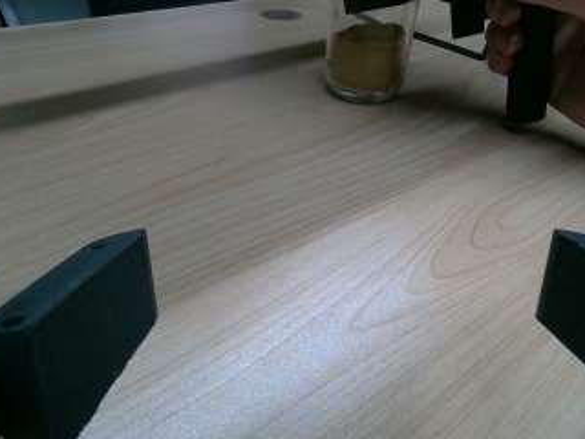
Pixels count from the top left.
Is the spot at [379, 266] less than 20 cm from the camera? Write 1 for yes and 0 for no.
1

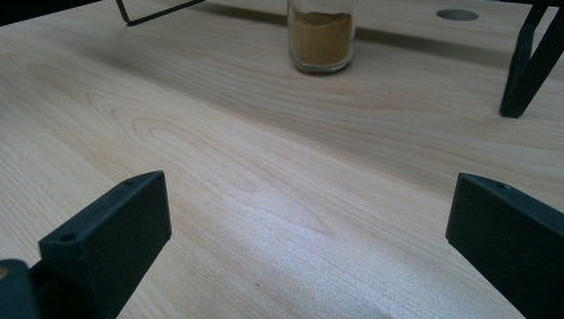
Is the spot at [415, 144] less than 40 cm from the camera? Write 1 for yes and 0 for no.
1

